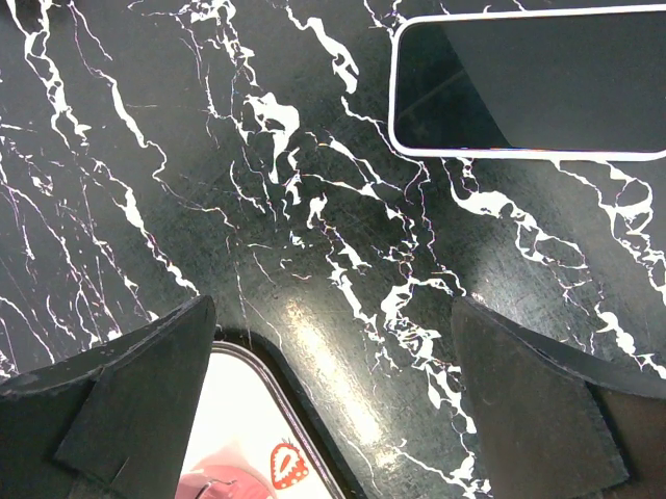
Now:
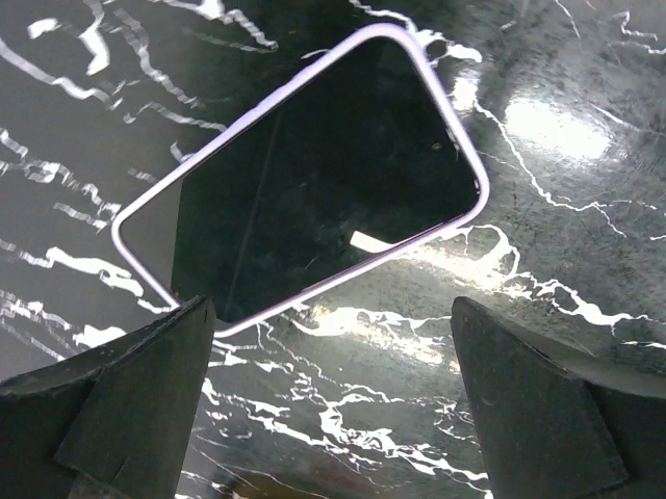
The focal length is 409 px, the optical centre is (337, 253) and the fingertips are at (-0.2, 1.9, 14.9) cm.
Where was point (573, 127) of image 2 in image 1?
out of view
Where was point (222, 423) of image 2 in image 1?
[293, 252]
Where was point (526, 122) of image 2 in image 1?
out of view
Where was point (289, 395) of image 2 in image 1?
[384, 252]
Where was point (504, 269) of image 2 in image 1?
[633, 224]
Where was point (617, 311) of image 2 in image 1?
out of view
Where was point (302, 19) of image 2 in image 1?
out of view
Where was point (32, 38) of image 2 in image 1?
out of view
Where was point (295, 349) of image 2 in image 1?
[429, 209]
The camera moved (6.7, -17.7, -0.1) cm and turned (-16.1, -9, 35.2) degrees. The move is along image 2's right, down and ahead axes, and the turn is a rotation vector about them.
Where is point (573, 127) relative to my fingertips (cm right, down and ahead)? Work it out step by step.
Match in image 1: out of view, so can't triangulate
Estimated depth ≈ 13.9 cm
Right of the camera ≈ 8.2 cm
Down from the camera ≈ -4.4 cm
From the fingertips = (right, down, depth) - fingertips = (8.2, -4.4, 13.9) - (-0.2, 1.9, 14.9) = (8.4, -6.3, -1.0) cm
Between the fingers? no
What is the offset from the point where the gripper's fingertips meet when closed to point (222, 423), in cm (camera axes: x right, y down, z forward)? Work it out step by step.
Match in image 1: (293, 252)
Lens distortion: small
Without the rotation = (293, 252) rotated by (16.1, 9, -35.2) degrees = (326, 149)
Parallax in y = 149 - 423 = -274 px
Pixels from centre = 149 - 253 = -104 px
Depth = (focal length * move down - pixels from centre * move ahead) / parallax = (409 * (-17.7) - (-104) * (-0.1)) / (-274) = (-7239.3 - 10.4) / (-274) = -7249.7 / (-274) = 26.5 cm
Right of the camera = (x - centre x) * depth / focal length = (222 - 337) * 26.5 / 409 = -7.5 cm
Down from the camera = (y - centre y) * depth / focal length = (423 - 253) * 26.5 / 409 = 11.0 cm
From the fingertips = (right, down, depth) - fingertips = (-7.5, 11.0, 26.5) - (-0.2, 1.9, 14.9) = (-7.3, 9.1, 11.6) cm
Between the fingers? no
